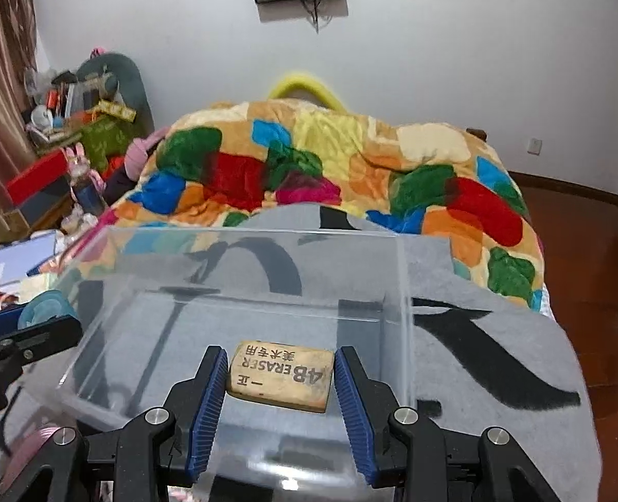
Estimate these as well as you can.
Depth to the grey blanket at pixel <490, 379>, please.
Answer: 19.1 cm.
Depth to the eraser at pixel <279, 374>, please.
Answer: 11.3 cm.
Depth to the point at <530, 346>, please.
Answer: 20.7 cm.
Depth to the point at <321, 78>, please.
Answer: 143.4 cm.
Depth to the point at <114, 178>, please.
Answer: 90.8 cm.
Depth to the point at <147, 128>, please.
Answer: 161.5 cm.
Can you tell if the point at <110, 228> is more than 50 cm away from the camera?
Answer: No.
